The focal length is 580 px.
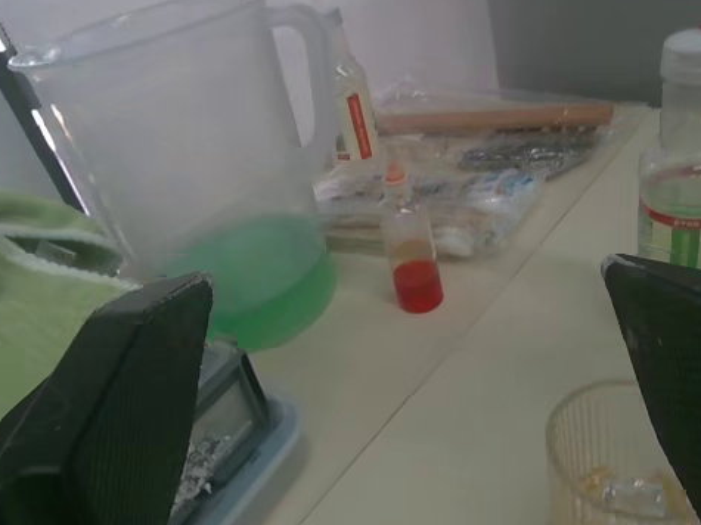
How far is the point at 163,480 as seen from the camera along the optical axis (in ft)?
0.256

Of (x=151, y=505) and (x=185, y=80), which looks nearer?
(x=151, y=505)

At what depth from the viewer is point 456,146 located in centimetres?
66.0

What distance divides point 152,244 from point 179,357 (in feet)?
1.196

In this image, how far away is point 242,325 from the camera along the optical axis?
0.461 meters

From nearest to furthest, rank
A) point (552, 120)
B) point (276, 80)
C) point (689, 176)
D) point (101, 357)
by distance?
1. point (101, 357)
2. point (689, 176)
3. point (276, 80)
4. point (552, 120)

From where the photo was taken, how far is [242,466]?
35.2 centimetres

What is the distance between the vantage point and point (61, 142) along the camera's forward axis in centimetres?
40.3

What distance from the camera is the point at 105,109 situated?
0.373 m

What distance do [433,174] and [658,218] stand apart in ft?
0.936

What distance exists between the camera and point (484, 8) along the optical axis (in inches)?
41.24

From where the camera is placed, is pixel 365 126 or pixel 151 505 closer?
pixel 151 505

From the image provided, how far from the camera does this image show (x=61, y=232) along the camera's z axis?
42.9cm

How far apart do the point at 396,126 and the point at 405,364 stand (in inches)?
15.82

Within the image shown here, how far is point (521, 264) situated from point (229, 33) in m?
0.298

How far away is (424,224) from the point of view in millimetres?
444

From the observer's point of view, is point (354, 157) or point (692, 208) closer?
point (692, 208)

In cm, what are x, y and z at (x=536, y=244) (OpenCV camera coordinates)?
(16.5, -1.7, 51.2)

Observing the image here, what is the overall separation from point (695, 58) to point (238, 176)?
0.294 metres

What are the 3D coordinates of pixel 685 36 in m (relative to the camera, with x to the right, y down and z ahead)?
(0.176, -0.119, 0.294)

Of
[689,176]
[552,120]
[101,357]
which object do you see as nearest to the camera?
[101,357]

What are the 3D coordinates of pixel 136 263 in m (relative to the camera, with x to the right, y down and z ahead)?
(-0.162, 0.000, 0.441)

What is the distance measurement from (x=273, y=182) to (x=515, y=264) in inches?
8.53
